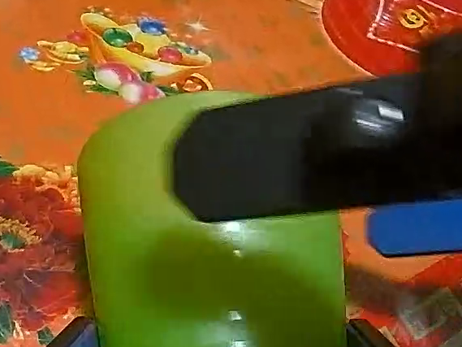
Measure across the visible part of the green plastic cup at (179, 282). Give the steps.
Actual size ≈ 5.9 cm
Edge pixels: (91, 292), (343, 265)
Size in the image = √((343 - 91)² + (292 - 265)²) = 253 px
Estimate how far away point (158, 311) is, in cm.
12.9
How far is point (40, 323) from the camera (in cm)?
17.5
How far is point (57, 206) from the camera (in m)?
0.20
